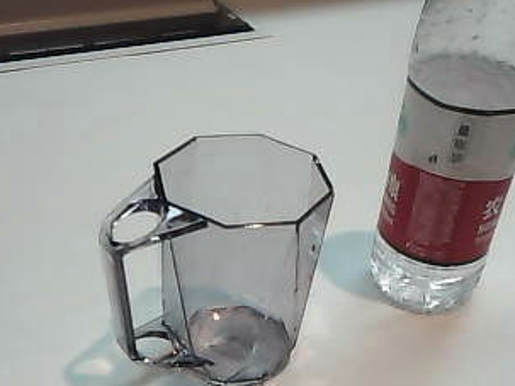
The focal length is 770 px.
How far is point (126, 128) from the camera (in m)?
0.586
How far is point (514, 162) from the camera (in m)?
0.404
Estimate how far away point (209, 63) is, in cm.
68.9
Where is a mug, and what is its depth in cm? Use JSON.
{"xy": [232, 259], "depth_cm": 33.0}
